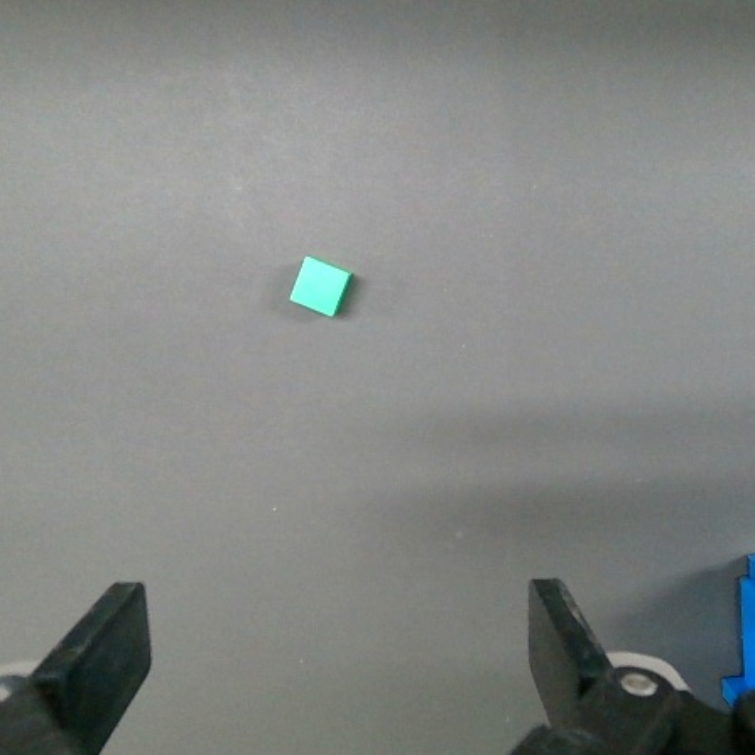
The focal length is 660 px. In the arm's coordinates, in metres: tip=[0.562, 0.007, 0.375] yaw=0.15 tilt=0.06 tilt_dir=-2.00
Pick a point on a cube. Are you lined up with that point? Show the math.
Cube: pixel (321, 281)
Where the gripper would land: (385, 389)
Offset right in the image ≈ -0.046 m
Offset up in the image ≈ 0.089 m
Image right, in the arm's axes = (cos(yaw), sin(yaw)) = (cos(0.15), sin(0.15)) = (0.989, 0.149)
Image up, in the arm's axes = (-sin(yaw), cos(yaw)) = (-0.149, 0.989)
Move = offset right · image right + offset up · image up = -0.046 · (0.989, 0.149) + 0.089 · (-0.149, 0.989) = (-0.059, 0.081) m
Target = tip + move = (0.562, 0.007) + (-0.059, 0.081) = (0.503, 0.088) m
Distance to move = √((-0.059)² + 0.081²) = 0.100 m
Lined up (within 0.02 m)? 0.100 ≥ 0.02, so no
